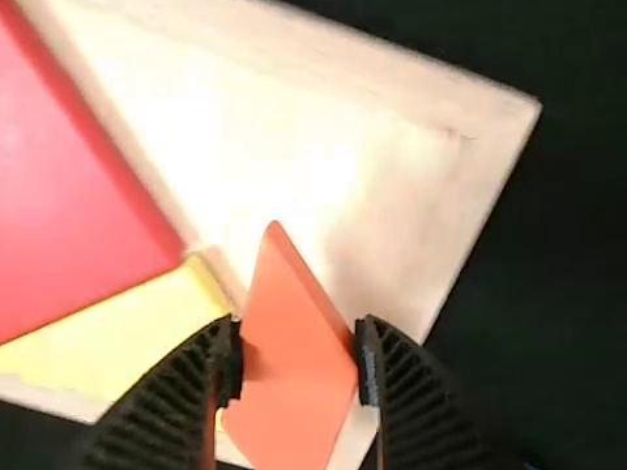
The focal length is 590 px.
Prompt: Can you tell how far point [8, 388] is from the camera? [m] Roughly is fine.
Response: ~0.17 m

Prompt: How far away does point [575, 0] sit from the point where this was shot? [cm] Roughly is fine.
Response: ~12 cm

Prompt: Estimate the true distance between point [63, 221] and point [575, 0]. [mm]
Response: ~126 mm

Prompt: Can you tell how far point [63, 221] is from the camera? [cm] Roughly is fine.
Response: ~15 cm

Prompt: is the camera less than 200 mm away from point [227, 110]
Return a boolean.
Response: true

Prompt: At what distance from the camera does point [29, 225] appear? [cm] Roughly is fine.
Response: ~15 cm

